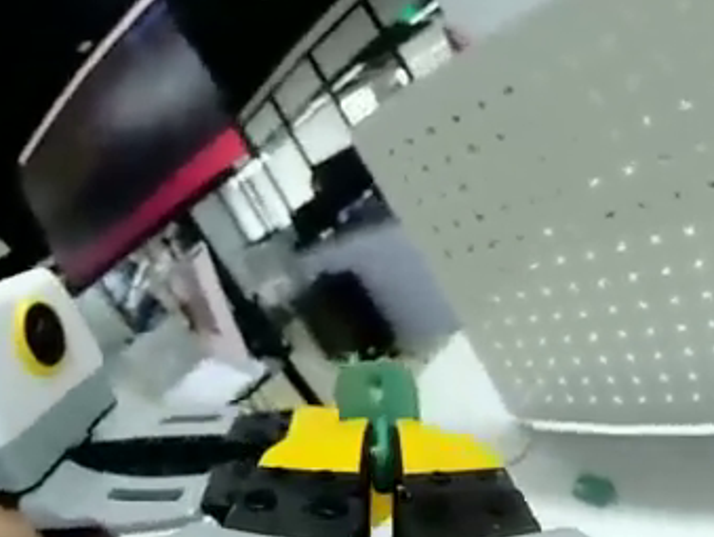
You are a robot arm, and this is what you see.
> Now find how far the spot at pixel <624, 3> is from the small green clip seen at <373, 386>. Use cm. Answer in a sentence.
The vector from the small green clip seen at <373, 386> to the spot at pixel <624, 3> has a length of 23.1cm.
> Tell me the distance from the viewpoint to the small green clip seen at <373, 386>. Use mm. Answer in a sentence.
In this image, the depth of the small green clip seen at <373, 386> is roughly 129mm.
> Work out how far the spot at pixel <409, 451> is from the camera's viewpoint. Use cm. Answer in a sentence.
The spot at pixel <409, 451> lies at roughly 9.6cm from the camera.
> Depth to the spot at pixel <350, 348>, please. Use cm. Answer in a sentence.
The distance between the lens and the spot at pixel <350, 348> is 276.5cm.
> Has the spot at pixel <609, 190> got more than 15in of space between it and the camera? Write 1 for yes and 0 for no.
0
